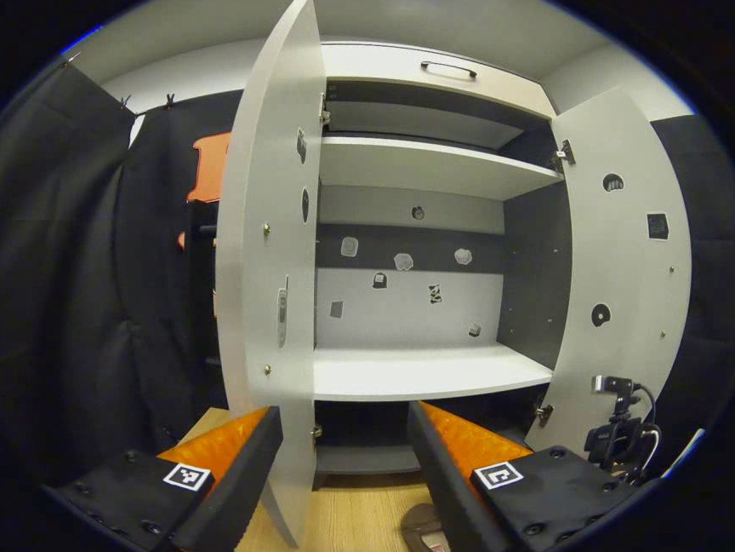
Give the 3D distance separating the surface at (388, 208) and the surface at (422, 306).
27.5 cm
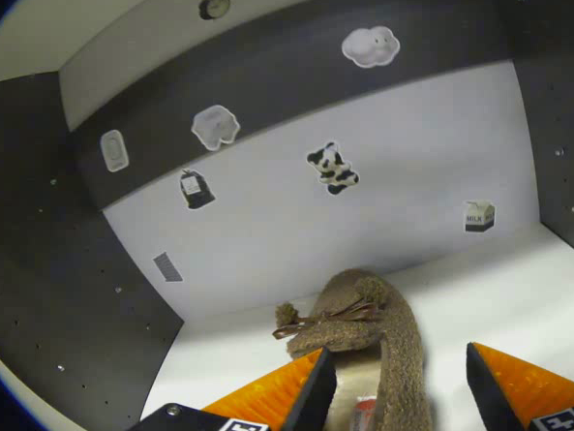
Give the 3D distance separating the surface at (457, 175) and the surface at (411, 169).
4.8 cm
